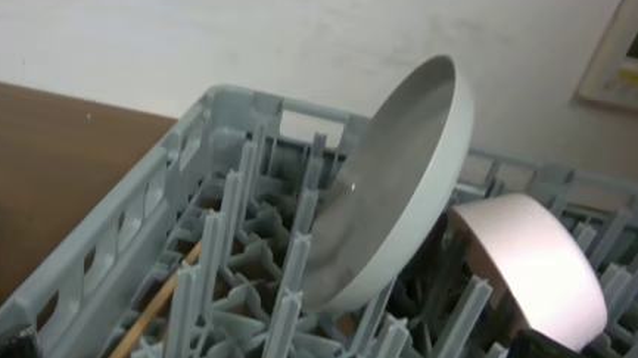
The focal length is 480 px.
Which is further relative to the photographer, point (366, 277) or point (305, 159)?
point (305, 159)

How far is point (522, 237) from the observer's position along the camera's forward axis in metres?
0.296

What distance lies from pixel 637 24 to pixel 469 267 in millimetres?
415

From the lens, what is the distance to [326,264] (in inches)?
14.49

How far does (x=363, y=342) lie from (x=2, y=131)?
0.440m

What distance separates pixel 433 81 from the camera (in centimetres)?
32.2

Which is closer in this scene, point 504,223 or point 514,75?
point 504,223

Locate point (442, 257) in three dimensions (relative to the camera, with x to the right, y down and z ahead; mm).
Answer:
(86, 55, 350)

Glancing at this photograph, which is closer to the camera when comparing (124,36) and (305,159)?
(305,159)

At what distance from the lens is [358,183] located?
0.381 meters

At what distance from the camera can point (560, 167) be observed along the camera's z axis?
1.577 ft

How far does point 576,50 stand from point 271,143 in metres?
0.376

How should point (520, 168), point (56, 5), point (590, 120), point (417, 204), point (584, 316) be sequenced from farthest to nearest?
point (590, 120) > point (56, 5) > point (520, 168) > point (584, 316) > point (417, 204)

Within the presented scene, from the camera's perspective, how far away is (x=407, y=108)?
357 mm

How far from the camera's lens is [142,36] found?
0.572m

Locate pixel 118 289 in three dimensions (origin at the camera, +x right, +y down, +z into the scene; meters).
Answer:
(-0.118, 0.065, 0.272)

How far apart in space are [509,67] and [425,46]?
0.103 meters

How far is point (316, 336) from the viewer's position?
12.57 inches

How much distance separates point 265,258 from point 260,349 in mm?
84

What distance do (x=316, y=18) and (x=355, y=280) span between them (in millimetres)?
396

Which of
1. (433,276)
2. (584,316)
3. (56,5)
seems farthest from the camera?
(56,5)

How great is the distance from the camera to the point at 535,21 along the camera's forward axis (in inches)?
22.40

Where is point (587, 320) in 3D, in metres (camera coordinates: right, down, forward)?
(0.152, 0.081, 0.290)
